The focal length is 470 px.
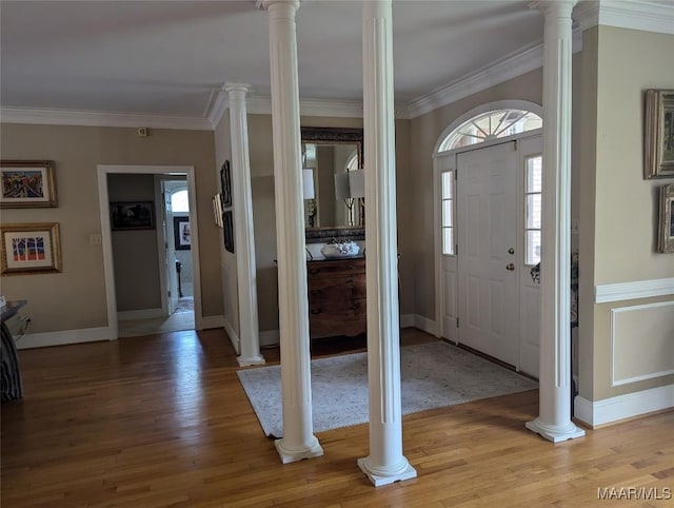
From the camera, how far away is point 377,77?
2.23 meters

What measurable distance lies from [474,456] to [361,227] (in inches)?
115

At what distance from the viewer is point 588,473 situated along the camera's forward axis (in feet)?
7.93

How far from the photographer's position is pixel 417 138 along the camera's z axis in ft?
17.1

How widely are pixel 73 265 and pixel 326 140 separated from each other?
3.13 meters

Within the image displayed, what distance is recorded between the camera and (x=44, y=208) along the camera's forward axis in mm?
5074

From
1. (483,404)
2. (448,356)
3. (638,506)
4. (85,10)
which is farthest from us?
(448,356)

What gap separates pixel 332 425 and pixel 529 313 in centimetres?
185

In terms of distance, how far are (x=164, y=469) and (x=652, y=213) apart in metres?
3.25

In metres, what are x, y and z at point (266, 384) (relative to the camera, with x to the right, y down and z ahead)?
(-0.56, 1.05, 3.78)

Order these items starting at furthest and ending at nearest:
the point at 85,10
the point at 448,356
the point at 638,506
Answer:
the point at 448,356 > the point at 85,10 > the point at 638,506

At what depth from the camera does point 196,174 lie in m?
5.60

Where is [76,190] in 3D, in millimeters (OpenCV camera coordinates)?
(-2870, -702, 5180)

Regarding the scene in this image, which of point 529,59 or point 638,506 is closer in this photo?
point 638,506

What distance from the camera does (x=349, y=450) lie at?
272 cm

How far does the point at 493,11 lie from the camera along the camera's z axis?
9.12 ft

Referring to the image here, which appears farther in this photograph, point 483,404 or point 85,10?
point 483,404

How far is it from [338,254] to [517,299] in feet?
5.83

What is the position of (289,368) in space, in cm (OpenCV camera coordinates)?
(-26, 63, 258)

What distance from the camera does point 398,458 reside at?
2445 millimetres

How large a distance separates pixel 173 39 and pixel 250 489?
2.73 m

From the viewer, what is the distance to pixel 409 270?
546 centimetres

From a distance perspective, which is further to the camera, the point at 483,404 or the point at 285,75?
the point at 483,404
